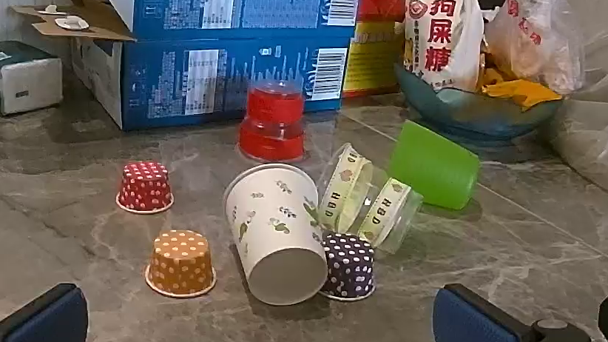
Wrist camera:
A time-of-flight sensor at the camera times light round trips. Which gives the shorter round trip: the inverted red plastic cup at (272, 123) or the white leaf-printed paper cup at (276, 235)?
the white leaf-printed paper cup
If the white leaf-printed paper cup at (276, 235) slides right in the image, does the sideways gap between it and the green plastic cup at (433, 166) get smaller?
yes
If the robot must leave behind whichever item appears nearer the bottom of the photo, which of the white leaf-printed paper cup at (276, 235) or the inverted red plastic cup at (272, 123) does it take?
the inverted red plastic cup
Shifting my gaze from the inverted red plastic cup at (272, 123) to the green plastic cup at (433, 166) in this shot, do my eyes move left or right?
right
